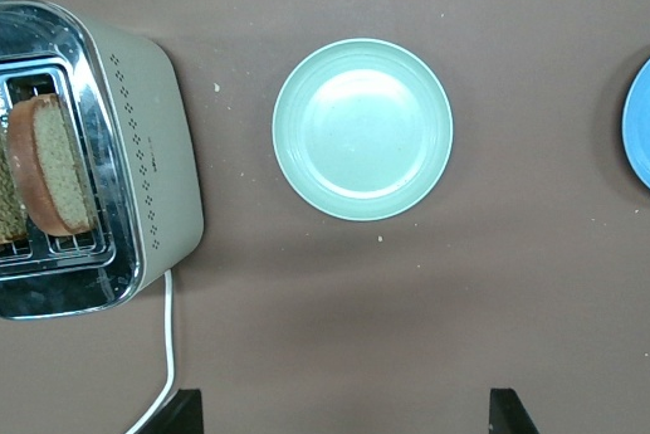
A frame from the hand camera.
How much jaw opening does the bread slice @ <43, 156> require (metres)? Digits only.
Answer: 0.049
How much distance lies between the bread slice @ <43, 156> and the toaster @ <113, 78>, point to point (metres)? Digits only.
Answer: 0.089
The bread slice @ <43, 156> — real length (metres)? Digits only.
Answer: 0.098
